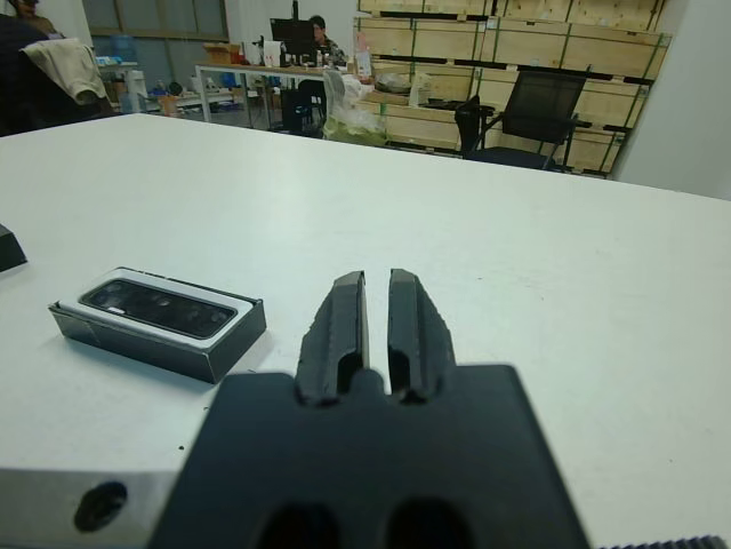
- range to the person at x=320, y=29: 333.8 centimeters
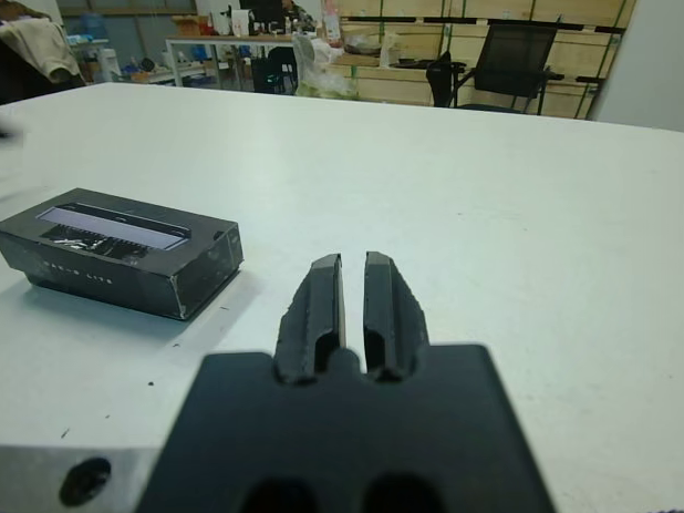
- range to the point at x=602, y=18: 196.8 centimeters
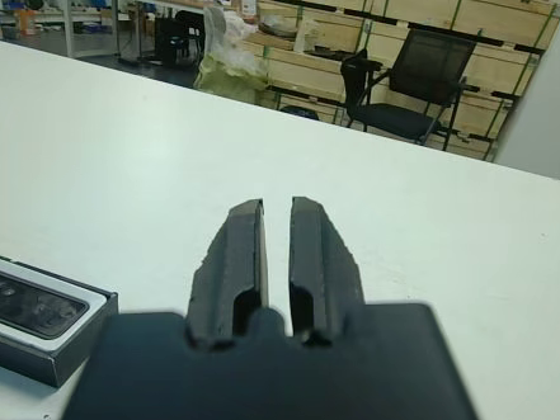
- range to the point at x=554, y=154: 228.4 centimeters
